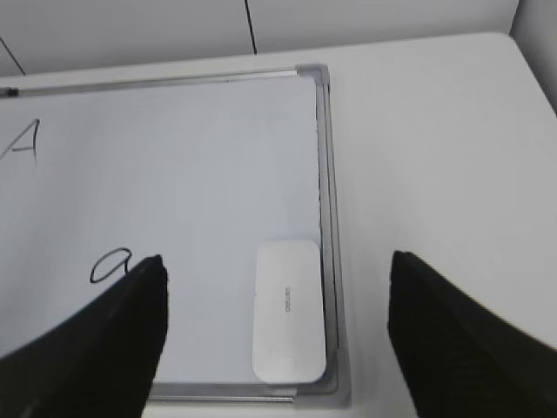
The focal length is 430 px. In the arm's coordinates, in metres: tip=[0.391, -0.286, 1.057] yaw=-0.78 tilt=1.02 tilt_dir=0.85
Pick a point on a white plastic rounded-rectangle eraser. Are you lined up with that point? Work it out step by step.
White plastic rounded-rectangle eraser: pixel (289, 322)
Spot straight below the gripper: (304, 411)
Gap right in the image ≈ -0.010 m
Gap up in the image ≈ 0.067 m
Image right, in the arm's axes = (cos(yaw), sin(yaw)) = (cos(-0.78), sin(-0.78)) = (0.711, -0.703)
Image up, in the arm's axes = (-sin(yaw), cos(yaw)) = (0.703, 0.711)
Move = gap right · image right + gap up · image up = -0.010 · (0.711, -0.703) + 0.067 · (0.703, 0.711) = (0.040, 0.055) m
Goal = tip + move = (0.391, -0.286) + (0.040, 0.055) = (0.431, -0.231) m
Distance to move = √(0.040² + 0.055²) = 0.068 m
Lined up (within 0.02 m)? 0.068 ≥ 0.02, so no
